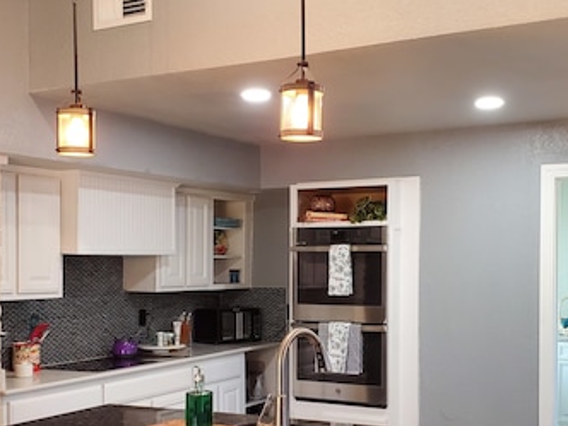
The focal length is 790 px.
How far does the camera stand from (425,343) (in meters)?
5.07

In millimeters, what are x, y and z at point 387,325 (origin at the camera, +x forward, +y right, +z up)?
(5116, 680, -742)

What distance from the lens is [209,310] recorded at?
595 centimetres

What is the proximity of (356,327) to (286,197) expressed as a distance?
1.37 meters

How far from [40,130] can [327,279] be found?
2.17 meters

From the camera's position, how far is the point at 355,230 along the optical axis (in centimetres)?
527

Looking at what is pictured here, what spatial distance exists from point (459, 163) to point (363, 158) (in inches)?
26.7

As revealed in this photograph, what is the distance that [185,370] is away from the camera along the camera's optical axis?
5084mm

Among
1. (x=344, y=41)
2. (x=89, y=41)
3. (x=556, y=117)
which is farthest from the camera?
(x=556, y=117)

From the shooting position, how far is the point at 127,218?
491 centimetres

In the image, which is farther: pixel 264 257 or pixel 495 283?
pixel 264 257

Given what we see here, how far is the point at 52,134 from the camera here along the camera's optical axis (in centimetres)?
410

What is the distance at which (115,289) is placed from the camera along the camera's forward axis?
5.36m

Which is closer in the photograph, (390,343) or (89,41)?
(89,41)

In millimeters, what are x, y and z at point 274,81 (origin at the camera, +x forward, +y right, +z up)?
(3598, -40, 587)

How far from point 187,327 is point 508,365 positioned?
235 centimetres

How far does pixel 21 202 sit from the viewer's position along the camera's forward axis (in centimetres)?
430

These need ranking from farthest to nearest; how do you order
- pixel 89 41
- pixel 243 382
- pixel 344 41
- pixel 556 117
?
pixel 243 382 → pixel 556 117 → pixel 89 41 → pixel 344 41

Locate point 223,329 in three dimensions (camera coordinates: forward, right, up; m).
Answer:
(5.85, -0.45, -0.87)

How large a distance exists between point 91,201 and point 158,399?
50.7 inches

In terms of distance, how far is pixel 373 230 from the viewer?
205 inches

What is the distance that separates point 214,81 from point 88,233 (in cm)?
149

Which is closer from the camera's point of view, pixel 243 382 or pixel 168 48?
pixel 168 48
